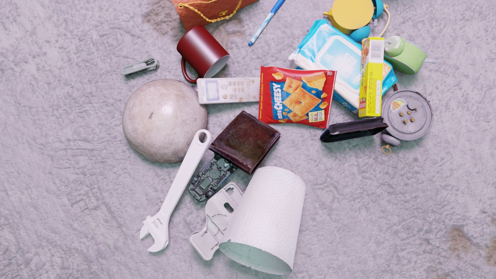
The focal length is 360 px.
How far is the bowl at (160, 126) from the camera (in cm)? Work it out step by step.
Opposite edges: (122, 120), (208, 120)
True size parallel to the image plane ≈ 17.0 cm
Size in pixels = 208 - 122 = 86 px
Distance = focal length × true size / size in pixels = 360 × 17.0 / 86 = 71.2 cm
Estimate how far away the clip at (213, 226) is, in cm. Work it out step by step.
Opposite edges: (233, 182), (198, 253)
True size parallel to the image plane ≈ 15.9 cm
Size in pixels = √((233 - 198)² + (253 - 182)²) = 79 px
Distance = focal length × true size / size in pixels = 360 × 15.9 / 79 = 72.5 cm
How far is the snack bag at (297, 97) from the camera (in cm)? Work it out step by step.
Opposite edges: (258, 98), (332, 98)
True size parallel to the image plane ≈ 14.7 cm
Size in pixels = 332 - 258 = 74 px
Distance = focal length × true size / size in pixels = 360 × 14.7 / 74 = 71.5 cm
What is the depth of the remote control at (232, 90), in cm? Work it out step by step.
Opposite edges: (197, 91), (259, 90)
True size parallel to the image plane ≈ 12.7 cm
Size in pixels = √((259 - 197)² + (91 - 90)²) = 62 px
Distance = focal length × true size / size in pixels = 360 × 12.7 / 62 = 73.7 cm
